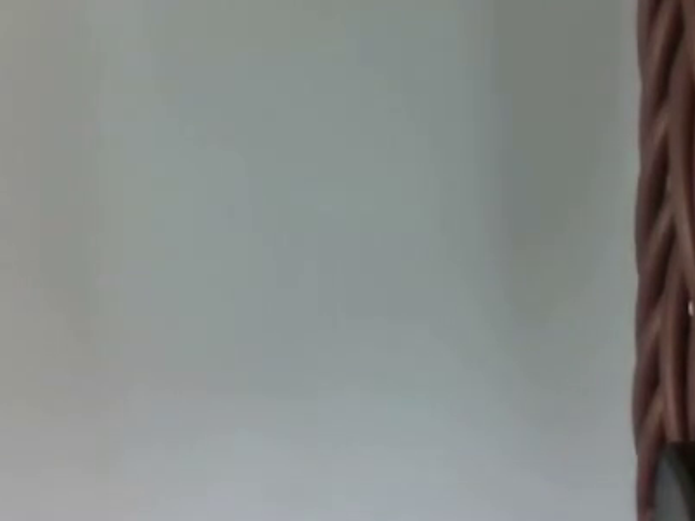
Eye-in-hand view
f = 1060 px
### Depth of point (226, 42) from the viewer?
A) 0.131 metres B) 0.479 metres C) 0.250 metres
C

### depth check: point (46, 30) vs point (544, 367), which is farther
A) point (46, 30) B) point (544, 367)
B

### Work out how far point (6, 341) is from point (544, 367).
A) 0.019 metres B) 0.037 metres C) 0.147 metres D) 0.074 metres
C

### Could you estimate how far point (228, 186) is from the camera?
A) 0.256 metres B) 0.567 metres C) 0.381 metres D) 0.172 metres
A

